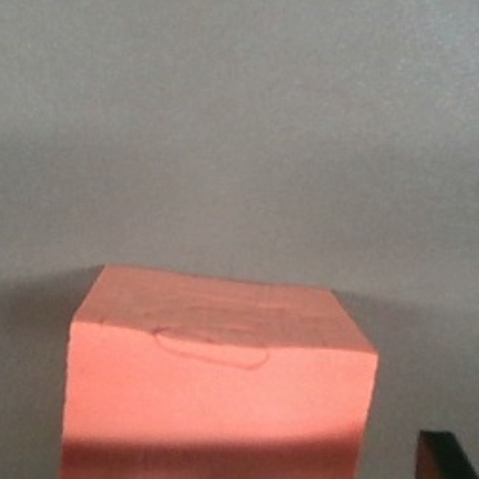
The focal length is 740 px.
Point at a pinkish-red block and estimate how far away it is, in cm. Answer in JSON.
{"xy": [219, 394], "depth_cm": 14.5}
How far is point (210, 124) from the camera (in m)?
0.196
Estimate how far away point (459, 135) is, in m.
0.200
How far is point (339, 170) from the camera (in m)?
0.199
